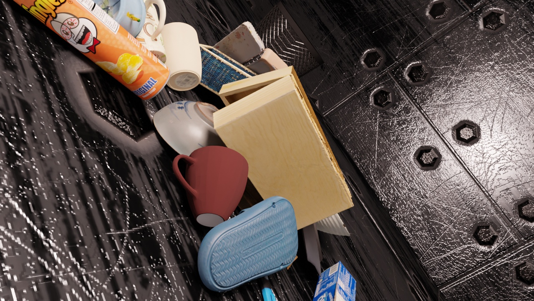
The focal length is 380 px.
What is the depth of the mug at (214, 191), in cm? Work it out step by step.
Edge pixels: (210, 145), (210, 227)
True size ≈ 10.8 cm
Size in the image = 227 − 145 = 82 px
Distance from the camera = focal length × true size ÷ size in the image = 380 × 10.8 ÷ 82 = 50.0 cm
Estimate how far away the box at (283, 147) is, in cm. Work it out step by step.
Edge pixels: (245, 78), (311, 223)
True size ≈ 25.4 cm
Size in the image = √((311 − 245)² + (223 − 78)²) = 159 px
Distance from the camera = focal length × true size ÷ size in the image = 380 × 25.4 ÷ 159 = 60.7 cm
